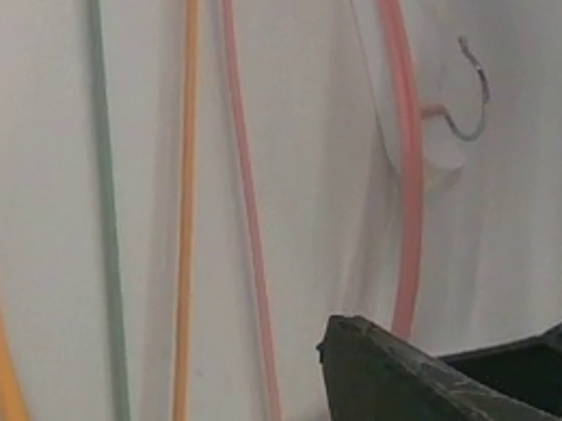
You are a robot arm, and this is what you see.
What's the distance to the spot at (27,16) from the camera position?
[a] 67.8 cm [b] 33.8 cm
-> [b] 33.8 cm
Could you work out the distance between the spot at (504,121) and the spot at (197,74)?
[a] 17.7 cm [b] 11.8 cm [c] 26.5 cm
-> [c] 26.5 cm
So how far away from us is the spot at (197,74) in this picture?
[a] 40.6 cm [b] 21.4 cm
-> [a] 40.6 cm
